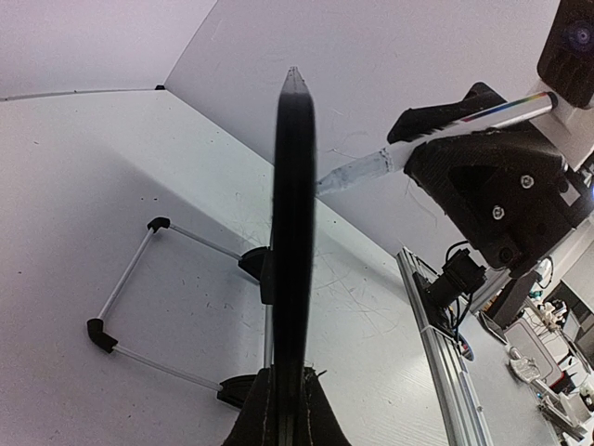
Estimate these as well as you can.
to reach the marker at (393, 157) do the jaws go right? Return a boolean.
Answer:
True
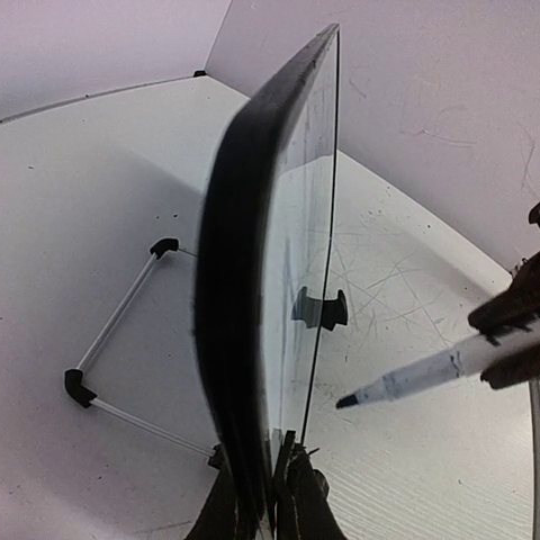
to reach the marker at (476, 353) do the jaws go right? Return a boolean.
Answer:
True
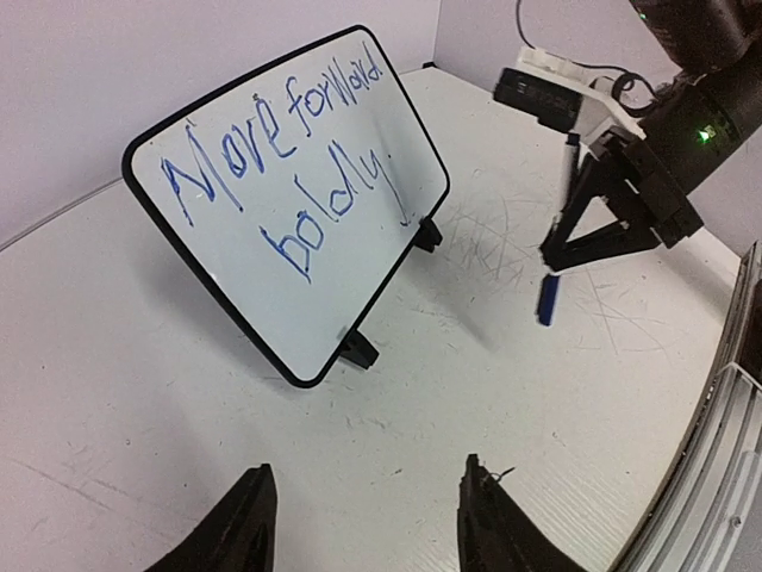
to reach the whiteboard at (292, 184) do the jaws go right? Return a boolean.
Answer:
False
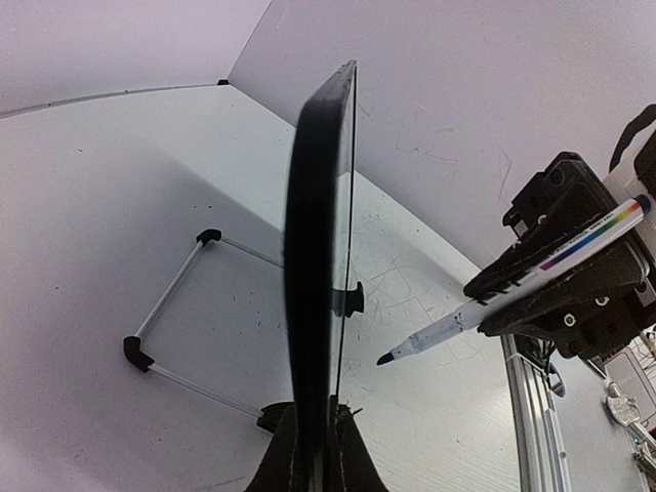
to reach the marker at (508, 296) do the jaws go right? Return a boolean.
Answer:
True
